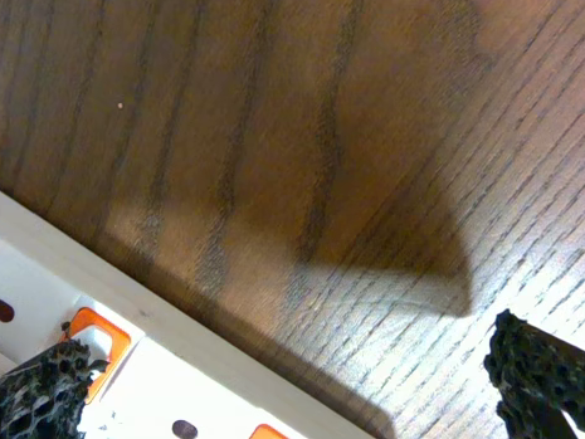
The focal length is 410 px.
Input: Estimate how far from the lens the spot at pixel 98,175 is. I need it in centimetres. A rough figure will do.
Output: 11
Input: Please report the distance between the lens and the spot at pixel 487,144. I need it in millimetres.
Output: 99
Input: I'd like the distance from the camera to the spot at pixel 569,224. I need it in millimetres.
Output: 102
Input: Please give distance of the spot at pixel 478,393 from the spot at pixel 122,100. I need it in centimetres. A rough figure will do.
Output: 13
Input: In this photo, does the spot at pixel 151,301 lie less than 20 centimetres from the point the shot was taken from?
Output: yes
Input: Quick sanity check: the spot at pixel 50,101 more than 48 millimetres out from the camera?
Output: yes
